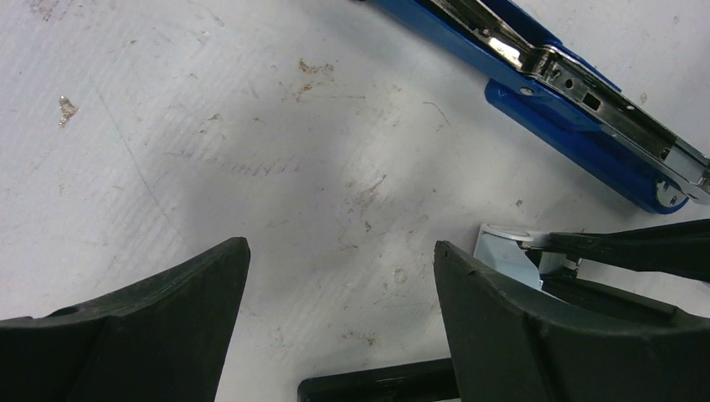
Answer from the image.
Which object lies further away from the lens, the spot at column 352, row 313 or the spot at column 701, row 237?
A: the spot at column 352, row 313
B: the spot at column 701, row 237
A
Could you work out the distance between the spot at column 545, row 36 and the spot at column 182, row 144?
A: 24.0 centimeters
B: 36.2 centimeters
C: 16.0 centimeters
C
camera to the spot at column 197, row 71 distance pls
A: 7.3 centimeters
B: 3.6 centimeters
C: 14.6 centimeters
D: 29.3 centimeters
C
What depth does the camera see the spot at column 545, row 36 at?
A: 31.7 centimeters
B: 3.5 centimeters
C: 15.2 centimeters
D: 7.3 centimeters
C
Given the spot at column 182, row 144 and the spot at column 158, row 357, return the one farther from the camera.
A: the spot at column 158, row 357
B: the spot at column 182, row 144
B
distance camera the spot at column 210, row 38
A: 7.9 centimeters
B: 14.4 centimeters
B
